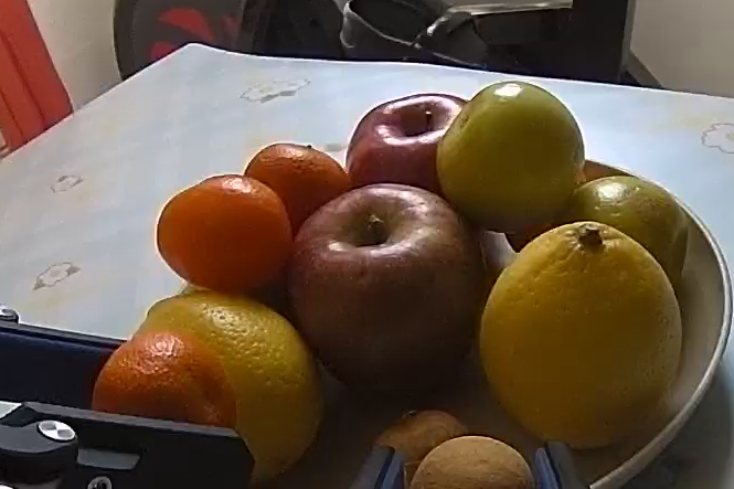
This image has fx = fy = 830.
After a pan to centre the small orange at pixel (x=221, y=230) that goes twice as far as needed, on which side of centre does the small orange at pixel (x=221, y=230) end up, right or left?
[A] right [B] left
A
Is pulling the small brown longan-like fruit at pixel (x=472, y=484) to the left in the photo a way to move it away from the small orange at pixel (x=221, y=230)?
[A] yes [B] no
B
Looking through the camera, which side of the lemon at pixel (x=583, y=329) does the small brown longan-like fruit at pixel (x=472, y=484) sit on, left or right?
[A] right [B] left
B
If the small brown longan-like fruit at pixel (x=472, y=484) and the lemon swapped places, would the small brown longan-like fruit at pixel (x=472, y=484) end up farther from the camera than it is now?
[A] yes [B] no
A
To tow the lemon closer to the centre of the photo, which side of it should the rope be tied to, left or right?
[A] right [B] left
B
